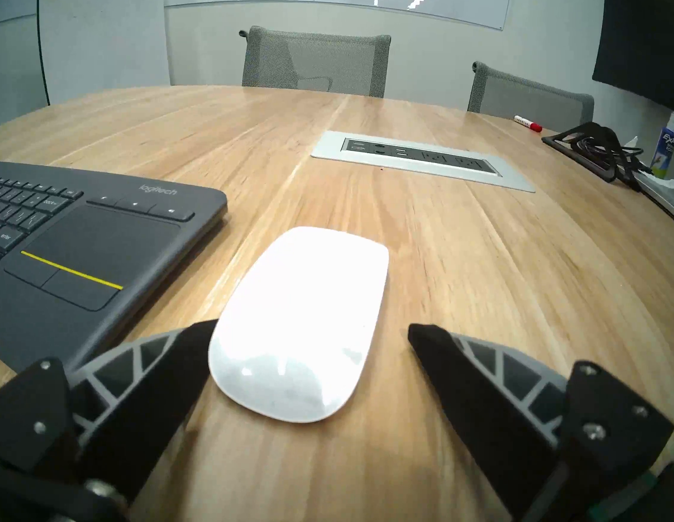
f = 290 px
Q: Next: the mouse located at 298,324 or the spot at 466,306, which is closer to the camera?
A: the mouse located at 298,324
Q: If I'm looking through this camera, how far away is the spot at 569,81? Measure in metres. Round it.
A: 1.95 m
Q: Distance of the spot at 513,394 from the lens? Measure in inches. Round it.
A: 3 in
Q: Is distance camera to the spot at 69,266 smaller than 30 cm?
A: yes
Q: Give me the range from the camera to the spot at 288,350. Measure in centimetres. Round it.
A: 10 cm
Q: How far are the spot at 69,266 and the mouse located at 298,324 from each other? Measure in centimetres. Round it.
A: 11 cm
